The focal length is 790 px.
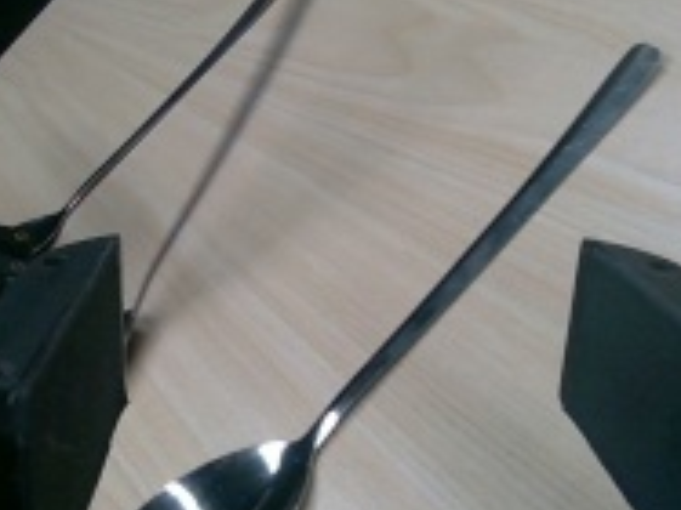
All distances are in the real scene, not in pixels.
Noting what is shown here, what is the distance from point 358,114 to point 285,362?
90mm

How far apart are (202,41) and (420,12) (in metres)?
0.12

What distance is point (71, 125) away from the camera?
385 millimetres

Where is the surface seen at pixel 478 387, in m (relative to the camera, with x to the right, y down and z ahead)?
(0.031, 0.030, 0.184)

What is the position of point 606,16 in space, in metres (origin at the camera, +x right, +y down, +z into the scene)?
(0.074, -0.067, 0.226)

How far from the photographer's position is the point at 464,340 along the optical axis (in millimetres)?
193

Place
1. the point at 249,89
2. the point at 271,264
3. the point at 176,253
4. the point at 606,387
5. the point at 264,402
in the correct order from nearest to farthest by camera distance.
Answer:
the point at 606,387, the point at 264,402, the point at 271,264, the point at 176,253, the point at 249,89

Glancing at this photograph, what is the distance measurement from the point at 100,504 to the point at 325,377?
0.263 feet

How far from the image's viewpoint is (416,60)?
0.26 metres

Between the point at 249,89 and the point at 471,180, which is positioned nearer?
the point at 471,180

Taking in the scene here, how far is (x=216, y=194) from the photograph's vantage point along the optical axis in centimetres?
28.2

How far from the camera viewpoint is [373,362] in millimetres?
202

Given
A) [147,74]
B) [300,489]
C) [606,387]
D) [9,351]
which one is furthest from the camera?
[147,74]

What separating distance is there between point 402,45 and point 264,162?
62 mm

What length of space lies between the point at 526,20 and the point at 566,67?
1.10 inches

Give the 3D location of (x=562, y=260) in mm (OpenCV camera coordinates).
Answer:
(51, 1, 190)

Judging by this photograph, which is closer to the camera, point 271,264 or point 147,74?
point 271,264

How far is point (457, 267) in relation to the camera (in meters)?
0.20

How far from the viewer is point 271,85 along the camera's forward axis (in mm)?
301

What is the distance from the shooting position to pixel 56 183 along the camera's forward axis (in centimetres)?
35.8

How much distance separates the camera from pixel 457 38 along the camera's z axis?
0.26m

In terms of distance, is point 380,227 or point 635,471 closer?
point 635,471

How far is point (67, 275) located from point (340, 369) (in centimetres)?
12.7
